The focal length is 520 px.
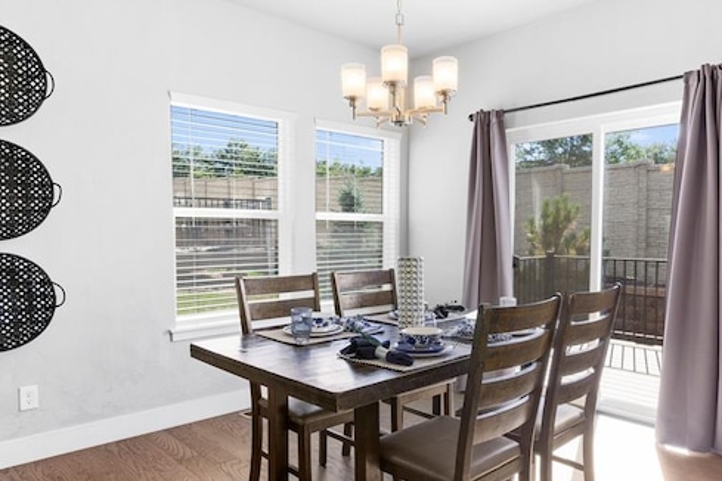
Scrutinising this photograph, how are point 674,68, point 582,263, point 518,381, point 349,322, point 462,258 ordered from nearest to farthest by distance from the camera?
point 518,381, point 349,322, point 674,68, point 582,263, point 462,258

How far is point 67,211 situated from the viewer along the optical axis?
10.1ft

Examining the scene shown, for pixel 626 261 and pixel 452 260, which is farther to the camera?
pixel 452 260

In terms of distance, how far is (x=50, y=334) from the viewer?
3050mm

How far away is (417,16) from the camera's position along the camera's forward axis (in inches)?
148

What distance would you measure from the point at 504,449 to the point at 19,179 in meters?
2.75

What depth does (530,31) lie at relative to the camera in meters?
3.78

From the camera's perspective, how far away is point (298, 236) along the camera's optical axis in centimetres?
407

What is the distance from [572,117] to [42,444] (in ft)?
12.5

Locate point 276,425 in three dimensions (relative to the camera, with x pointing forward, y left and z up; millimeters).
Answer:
(2262, 349, -780)

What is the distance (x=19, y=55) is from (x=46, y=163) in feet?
1.88

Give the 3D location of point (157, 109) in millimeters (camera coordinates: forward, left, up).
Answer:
(3407, 1279, 830)

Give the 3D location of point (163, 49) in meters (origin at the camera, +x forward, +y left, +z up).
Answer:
(3.41, 1.25, 1.22)

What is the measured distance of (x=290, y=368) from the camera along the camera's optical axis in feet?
6.12

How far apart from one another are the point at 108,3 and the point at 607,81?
124 inches

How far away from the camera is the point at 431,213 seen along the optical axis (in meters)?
4.62

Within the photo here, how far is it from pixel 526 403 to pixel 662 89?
2.35 metres

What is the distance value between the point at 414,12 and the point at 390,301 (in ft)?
6.85

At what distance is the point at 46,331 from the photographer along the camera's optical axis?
3.04 m

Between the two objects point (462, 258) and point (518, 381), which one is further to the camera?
point (462, 258)

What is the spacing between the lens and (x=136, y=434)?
3330mm

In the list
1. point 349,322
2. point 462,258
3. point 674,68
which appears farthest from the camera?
point 462,258

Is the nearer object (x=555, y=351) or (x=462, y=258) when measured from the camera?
(x=555, y=351)
